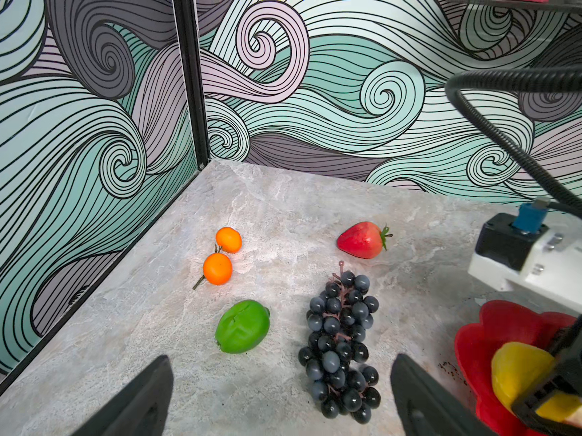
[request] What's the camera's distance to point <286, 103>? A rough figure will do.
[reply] 59 cm.
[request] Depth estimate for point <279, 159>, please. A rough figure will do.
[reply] 67 cm.
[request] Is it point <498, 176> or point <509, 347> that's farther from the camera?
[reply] Point <498, 176>.
